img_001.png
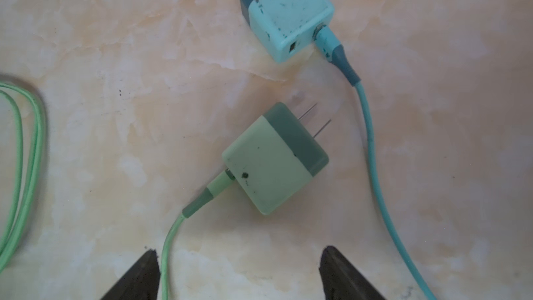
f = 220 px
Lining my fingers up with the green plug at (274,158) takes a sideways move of 0.02 m to the right.
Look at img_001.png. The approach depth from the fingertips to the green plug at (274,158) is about 0.04 m.
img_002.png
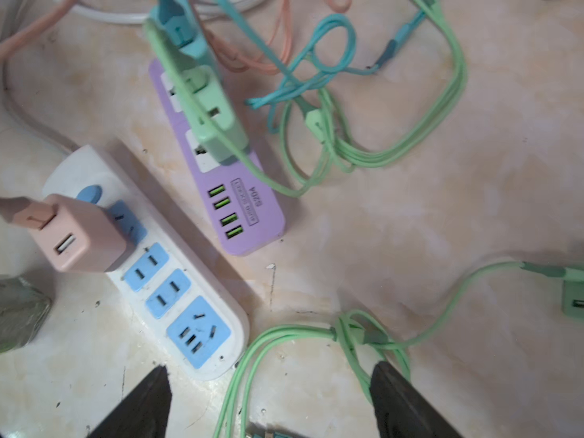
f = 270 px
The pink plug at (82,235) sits 0.13 m from the gripper's fingertips.
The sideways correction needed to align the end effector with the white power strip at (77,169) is 0.14 m to the left.
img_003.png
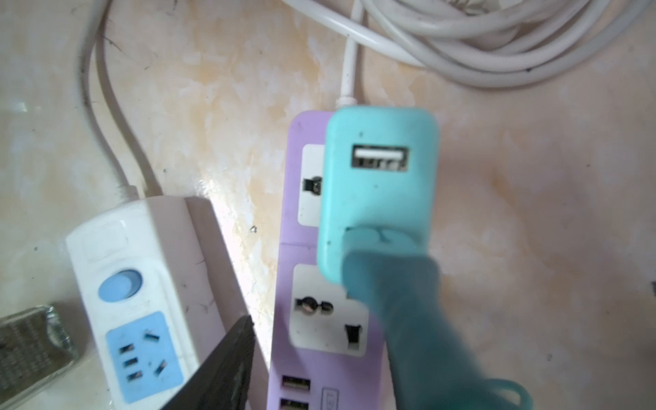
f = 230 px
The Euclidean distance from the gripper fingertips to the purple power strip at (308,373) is 0.02 m.
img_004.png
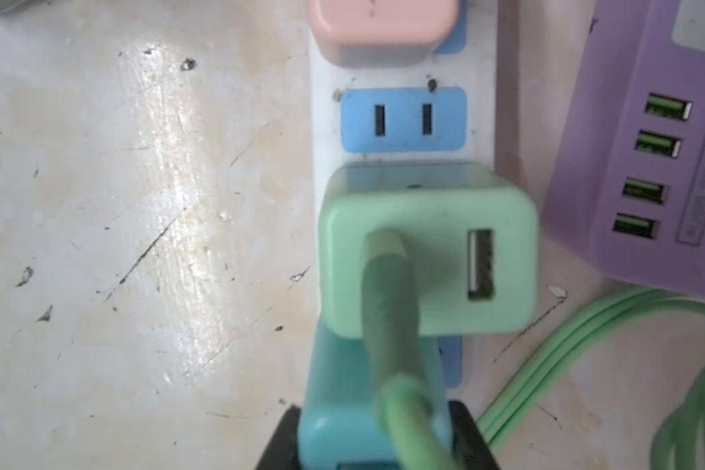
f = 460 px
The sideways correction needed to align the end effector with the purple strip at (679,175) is 0.08 m to the right.
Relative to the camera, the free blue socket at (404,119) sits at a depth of 0.12 m.
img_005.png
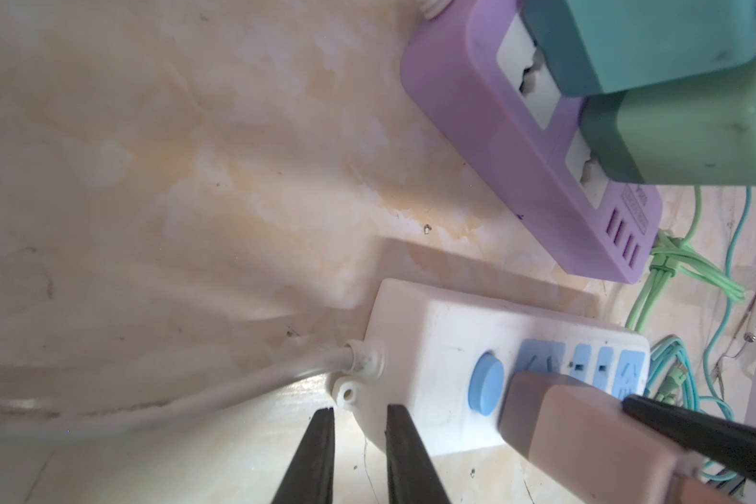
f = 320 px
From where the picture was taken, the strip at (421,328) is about 0.10 m away.
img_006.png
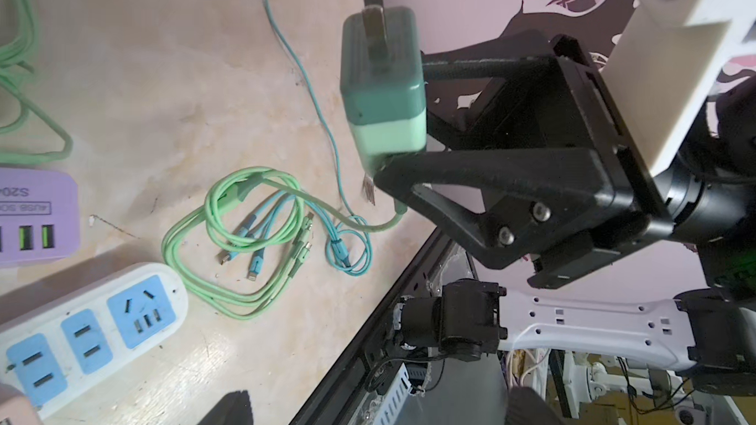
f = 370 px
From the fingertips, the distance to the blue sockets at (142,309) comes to 0.22 m.
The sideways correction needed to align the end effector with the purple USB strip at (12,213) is 0.20 m to the left.
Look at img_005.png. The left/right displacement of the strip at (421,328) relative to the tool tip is 0.02 m to the right.
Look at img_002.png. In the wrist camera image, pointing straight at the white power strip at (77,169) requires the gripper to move up.
